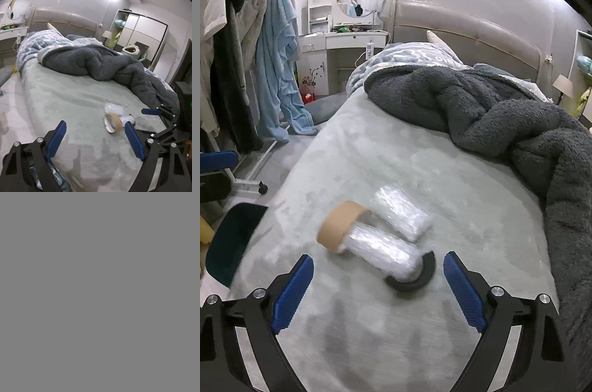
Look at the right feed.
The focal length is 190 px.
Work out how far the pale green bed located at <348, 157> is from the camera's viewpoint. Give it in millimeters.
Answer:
272 mm or so.
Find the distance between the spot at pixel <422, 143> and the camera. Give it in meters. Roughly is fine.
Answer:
Around 0.32 m.
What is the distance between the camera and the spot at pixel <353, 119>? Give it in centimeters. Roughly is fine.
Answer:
The depth is 36 cm.
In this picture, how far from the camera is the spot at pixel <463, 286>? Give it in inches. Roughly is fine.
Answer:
Depth: 3 in.
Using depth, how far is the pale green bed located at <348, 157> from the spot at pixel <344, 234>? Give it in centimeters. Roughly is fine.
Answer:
My estimate is 16 cm.
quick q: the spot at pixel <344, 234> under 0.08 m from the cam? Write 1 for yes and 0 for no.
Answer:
0
